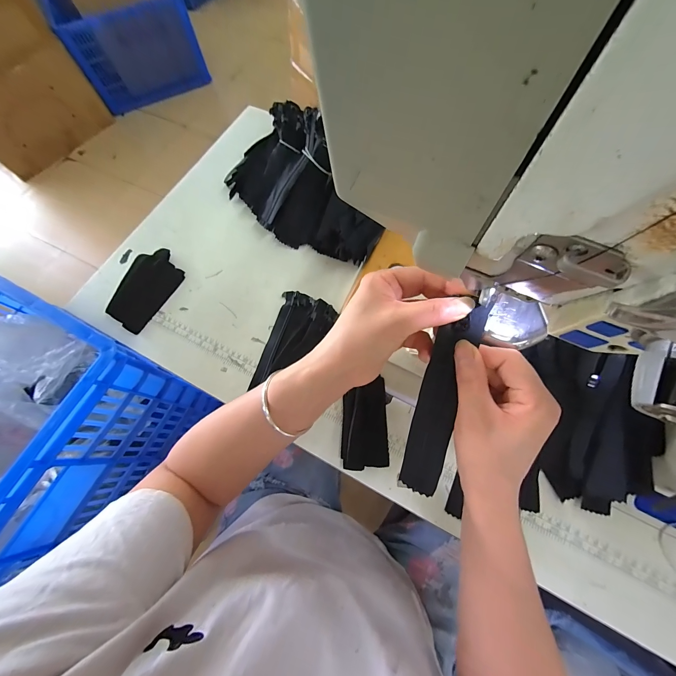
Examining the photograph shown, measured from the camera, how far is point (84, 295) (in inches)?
19.97

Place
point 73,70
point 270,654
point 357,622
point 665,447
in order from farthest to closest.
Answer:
point 73,70, point 665,447, point 357,622, point 270,654

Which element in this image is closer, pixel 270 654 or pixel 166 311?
pixel 270 654

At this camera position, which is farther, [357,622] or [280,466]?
[280,466]

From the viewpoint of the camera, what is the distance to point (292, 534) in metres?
0.402

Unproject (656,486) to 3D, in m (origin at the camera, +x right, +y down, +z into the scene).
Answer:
(0.357, 0.167, 0.331)

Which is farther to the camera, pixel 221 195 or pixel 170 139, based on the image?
pixel 170 139

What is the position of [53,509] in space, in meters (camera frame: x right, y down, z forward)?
(-0.419, 0.252, 0.433)

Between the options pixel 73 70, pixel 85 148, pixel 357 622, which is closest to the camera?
pixel 357 622

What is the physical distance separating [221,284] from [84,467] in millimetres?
360

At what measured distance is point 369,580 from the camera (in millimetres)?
364

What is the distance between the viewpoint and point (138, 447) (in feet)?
1.846

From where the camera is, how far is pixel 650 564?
12.89 inches

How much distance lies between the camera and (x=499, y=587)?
0.221 m

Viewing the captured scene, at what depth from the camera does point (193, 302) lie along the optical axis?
489 mm

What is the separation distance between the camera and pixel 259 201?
0.505 metres

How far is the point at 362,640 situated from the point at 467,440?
19.0 cm

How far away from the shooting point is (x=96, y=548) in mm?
210

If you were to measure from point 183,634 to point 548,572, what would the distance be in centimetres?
37.3

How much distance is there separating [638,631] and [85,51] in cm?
282.1

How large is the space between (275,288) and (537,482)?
0.451m

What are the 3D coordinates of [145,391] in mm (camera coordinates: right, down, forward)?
(-336, 93, 514)

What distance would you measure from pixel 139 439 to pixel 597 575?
708 millimetres
